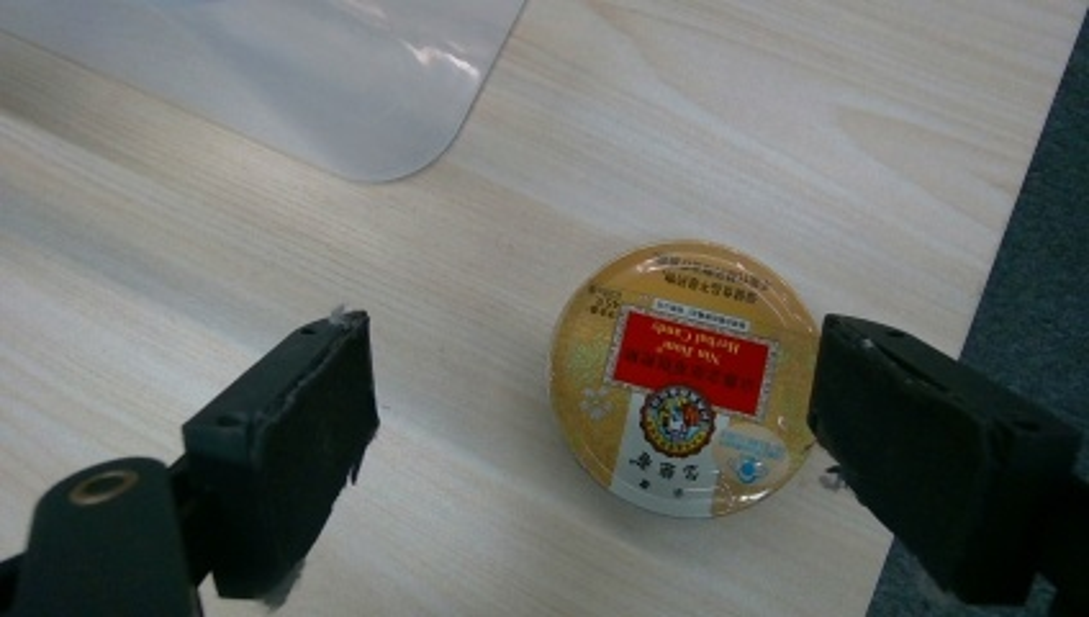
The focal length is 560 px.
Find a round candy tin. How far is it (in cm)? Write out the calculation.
Location: (687, 340)
Edges: (684, 242), (684, 515)
Size in the image = 515 − 242 = 273 px
Physical size ≈ 6.9 cm
Depth = focal length × physical size / size in the image = 560 × 6.9 / 273 = 14.2 cm
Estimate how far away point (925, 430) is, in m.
0.07
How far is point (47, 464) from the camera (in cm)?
17.0
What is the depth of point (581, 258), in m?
0.17
